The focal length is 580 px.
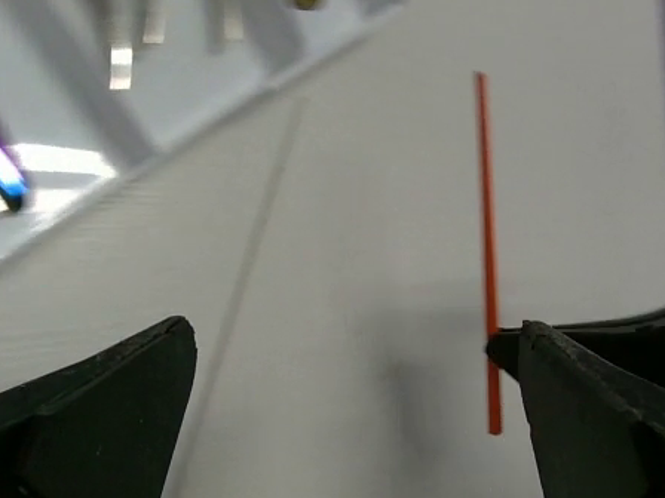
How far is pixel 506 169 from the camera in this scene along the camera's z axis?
47.7 centimetres

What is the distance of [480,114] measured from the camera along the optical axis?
17.99 inches

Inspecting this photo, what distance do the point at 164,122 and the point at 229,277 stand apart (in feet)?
0.278

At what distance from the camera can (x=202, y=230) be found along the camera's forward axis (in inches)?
12.03

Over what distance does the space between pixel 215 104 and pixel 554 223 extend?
1.102 feet

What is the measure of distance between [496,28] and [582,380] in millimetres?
446

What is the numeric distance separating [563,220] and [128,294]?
0.398 metres

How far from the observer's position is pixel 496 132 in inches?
18.56

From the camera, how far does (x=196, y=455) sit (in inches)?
11.55

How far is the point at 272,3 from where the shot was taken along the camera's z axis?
0.310m

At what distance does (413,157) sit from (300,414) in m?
0.190

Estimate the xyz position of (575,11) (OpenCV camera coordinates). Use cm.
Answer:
(24.4, -24.0, 57.3)

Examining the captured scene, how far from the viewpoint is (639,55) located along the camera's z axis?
2.169ft

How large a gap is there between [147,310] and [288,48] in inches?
6.15

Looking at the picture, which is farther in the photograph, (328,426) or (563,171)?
(563,171)

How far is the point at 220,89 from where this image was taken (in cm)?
31.4

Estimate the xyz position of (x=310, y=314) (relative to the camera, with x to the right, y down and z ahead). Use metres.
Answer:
(-0.012, 0.039, 0.343)

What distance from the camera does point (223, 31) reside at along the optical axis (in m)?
0.315

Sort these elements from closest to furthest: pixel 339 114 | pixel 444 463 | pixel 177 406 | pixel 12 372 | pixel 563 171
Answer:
1. pixel 177 406
2. pixel 12 372
3. pixel 339 114
4. pixel 444 463
5. pixel 563 171

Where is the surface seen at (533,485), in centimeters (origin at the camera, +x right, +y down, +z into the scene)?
(16.7, 19.7, 46.6)

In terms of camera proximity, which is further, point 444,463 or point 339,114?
point 444,463

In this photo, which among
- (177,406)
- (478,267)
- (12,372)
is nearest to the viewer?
(177,406)

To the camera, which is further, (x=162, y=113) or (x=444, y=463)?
(x=444, y=463)
